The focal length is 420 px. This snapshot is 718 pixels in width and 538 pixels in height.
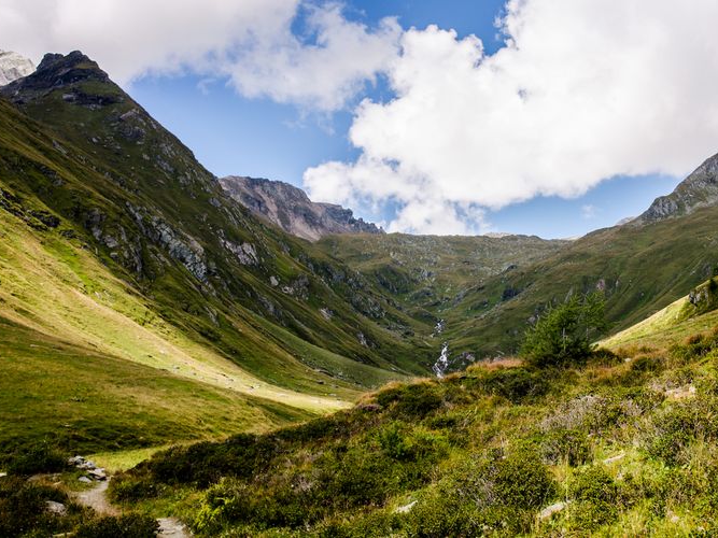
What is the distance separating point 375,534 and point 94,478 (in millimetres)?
24653

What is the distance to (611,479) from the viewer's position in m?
9.23

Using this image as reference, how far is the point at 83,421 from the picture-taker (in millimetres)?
42479

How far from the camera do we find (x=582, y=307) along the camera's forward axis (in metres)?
52.7

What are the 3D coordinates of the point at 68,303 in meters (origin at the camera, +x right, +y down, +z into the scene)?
(-52.69, 6.60, 89.08)

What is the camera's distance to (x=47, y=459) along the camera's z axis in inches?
1162

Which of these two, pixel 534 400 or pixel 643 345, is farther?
pixel 643 345

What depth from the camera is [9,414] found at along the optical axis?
1576 inches

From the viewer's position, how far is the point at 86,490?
25.4 m

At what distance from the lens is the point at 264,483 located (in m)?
18.6

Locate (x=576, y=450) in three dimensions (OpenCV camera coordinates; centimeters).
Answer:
(654, 542, 1169)

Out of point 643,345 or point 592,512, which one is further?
point 643,345

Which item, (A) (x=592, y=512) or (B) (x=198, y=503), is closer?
(A) (x=592, y=512)

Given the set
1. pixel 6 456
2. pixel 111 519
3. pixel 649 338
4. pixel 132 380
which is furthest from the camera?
pixel 132 380

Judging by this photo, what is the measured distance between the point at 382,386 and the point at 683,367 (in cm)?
1899

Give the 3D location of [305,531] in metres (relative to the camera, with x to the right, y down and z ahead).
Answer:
(-1.47, 8.00, 13.32)

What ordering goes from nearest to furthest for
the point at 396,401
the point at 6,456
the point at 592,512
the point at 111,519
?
the point at 592,512
the point at 111,519
the point at 396,401
the point at 6,456

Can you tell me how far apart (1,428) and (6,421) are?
6.05 feet

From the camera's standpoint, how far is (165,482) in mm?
23451

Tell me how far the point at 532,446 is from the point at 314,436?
1457cm

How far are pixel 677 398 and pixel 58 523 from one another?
2272cm

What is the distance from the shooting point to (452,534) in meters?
9.64

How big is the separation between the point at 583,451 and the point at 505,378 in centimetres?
1374
